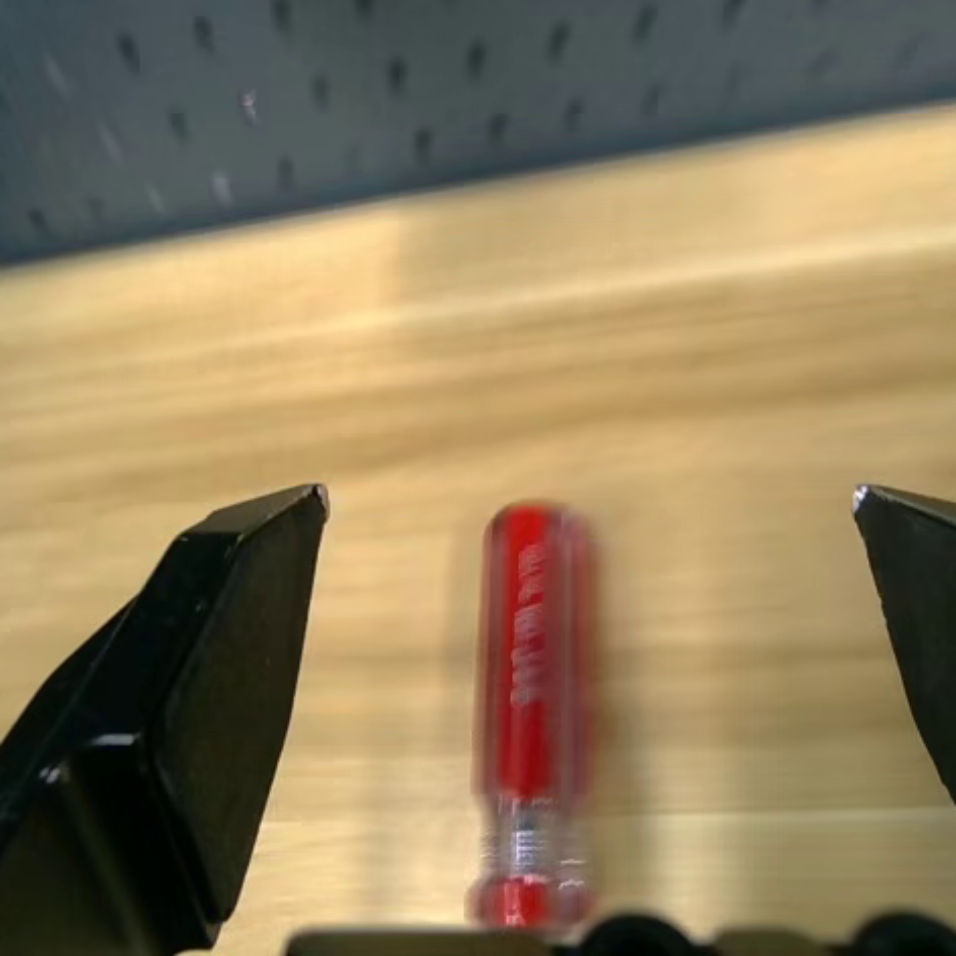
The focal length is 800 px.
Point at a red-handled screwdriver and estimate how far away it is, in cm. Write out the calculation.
Pixel: (533, 703)
Endpoints: (479, 718), (590, 723)
Size in pixels = sqrt((590 - 479)^2 + (723 - 718)^2) = 111 px
Physical size: about 2.2 cm
Distance from the camera = focal length * physical size / size in pixels = 800 * 2.2 / 111 = 15.9 cm
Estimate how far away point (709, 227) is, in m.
0.227
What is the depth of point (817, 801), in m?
0.143
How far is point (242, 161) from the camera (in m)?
0.264
